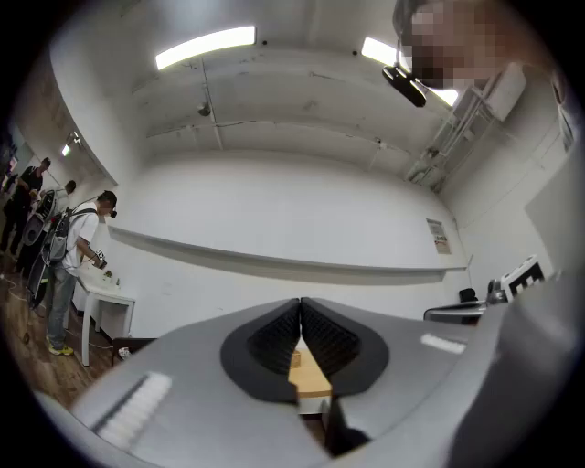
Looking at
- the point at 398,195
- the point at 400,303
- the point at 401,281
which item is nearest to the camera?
the point at 400,303

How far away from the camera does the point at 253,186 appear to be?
1.46 m

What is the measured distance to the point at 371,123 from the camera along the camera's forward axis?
4.727 ft

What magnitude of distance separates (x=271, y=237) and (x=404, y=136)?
7.671 ft

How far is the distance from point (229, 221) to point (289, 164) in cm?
107.5

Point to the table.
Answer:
[311,378]

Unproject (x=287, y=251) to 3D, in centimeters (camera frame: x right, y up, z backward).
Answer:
(-6.1, -15.7, -113.8)

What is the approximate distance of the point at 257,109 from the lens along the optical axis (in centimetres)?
144.1

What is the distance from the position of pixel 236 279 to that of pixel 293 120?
1948 millimetres

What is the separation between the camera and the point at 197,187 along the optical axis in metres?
1.40

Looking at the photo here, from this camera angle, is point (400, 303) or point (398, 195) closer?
point (400, 303)

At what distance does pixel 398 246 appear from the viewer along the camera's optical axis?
1.27m

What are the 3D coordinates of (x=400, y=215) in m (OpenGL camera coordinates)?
(1.346, 0.226, -1.488)

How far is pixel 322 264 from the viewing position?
1.17 meters

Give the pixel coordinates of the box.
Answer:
[295,357]

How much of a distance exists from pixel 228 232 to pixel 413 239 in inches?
79.32

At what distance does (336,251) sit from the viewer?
117.6cm

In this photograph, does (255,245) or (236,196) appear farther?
(236,196)

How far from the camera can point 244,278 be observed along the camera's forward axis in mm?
1153
